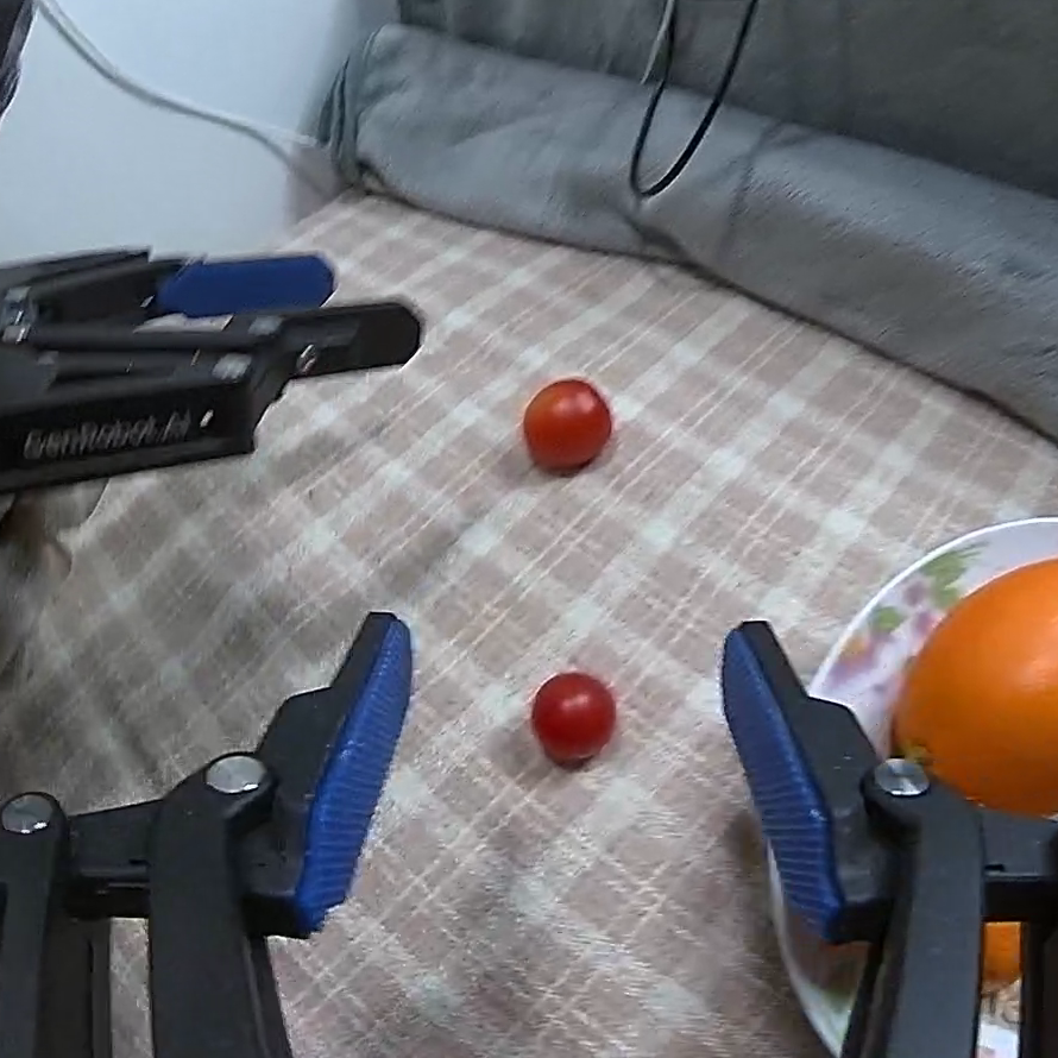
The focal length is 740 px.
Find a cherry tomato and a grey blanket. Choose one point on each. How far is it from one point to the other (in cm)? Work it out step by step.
Cherry tomato: pixel (568, 420), depth ~ 25.7 cm
Grey blanket: pixel (1044, 307), depth ~ 22.3 cm
Offset across the image ~ 17.9 cm
Depth offset = 25.7 - 22.3 = 3.4 cm
Total distance = sqrt(offset across the image**2 + depth offset**2) = sqrt(17.9**2 + 3.4**2) = 18.2 cm
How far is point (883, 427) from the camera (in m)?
0.262
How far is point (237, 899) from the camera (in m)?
0.057
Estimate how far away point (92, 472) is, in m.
0.119
